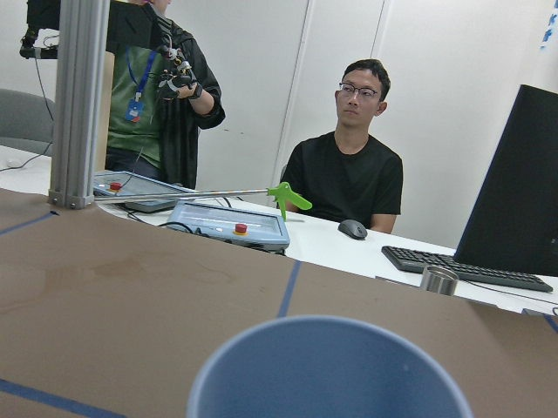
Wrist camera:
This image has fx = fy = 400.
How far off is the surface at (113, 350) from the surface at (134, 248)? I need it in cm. 24.1
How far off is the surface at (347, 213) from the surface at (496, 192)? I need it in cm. 85.2
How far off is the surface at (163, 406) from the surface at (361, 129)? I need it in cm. 136.1
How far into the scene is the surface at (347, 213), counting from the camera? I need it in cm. 151.6
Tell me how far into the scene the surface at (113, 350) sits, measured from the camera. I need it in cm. 36.5
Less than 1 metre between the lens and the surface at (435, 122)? no
